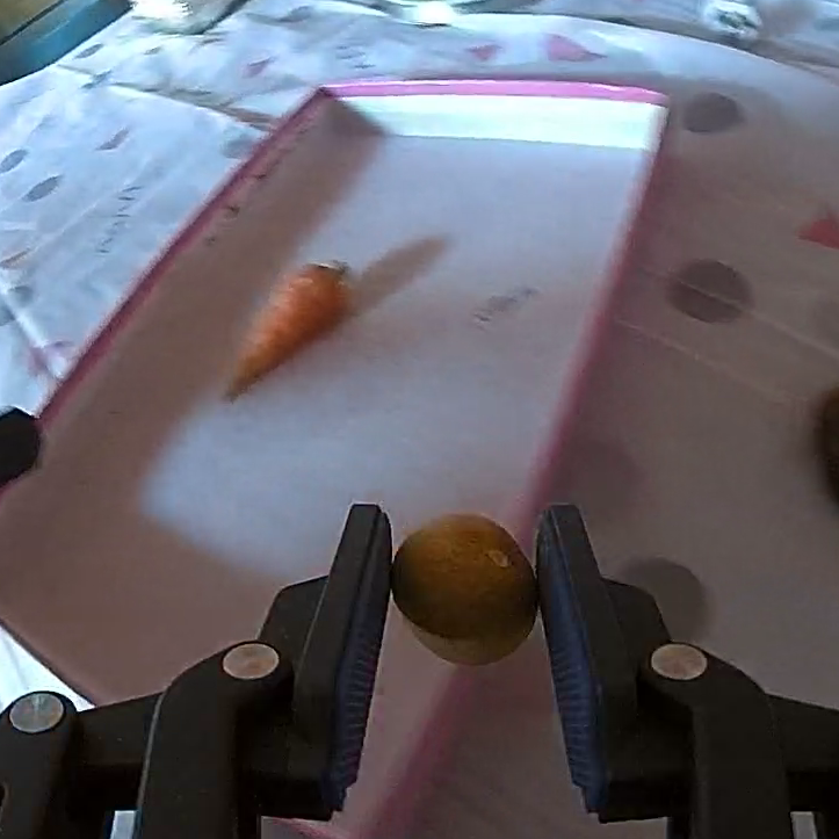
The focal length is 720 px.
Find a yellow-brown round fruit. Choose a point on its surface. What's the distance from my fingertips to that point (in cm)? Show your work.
Where the fingertips would meet: pixel (465, 531), depth ≈ 12.9 cm
Yellow-brown round fruit: pixel (464, 584), depth ≈ 11.0 cm
Forward = object depth − fingertip depth = 11.0 − 12.9 = -1.9 cm
Right of the fingertips ≈ 0.0 cm
Down from the fingertips ≈ 0.3 cm
Distance = √(forward² + right² + down²) = √((-1.9)² + 0.0² + 0.3²) = 1.9 cm
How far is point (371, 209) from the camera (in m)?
0.323
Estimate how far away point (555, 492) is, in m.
0.212
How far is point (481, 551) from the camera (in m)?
0.114
